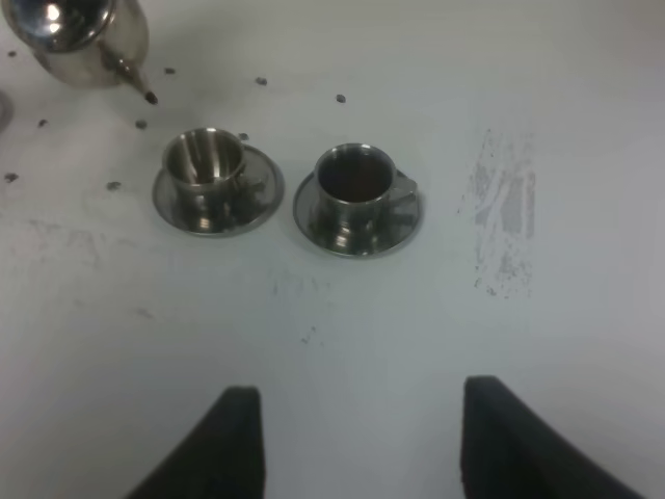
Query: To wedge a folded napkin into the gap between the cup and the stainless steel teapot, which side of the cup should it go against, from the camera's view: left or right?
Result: Left
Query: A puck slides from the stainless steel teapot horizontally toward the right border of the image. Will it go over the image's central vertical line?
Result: Yes
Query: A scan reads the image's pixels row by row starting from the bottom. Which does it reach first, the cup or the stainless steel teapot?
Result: The cup
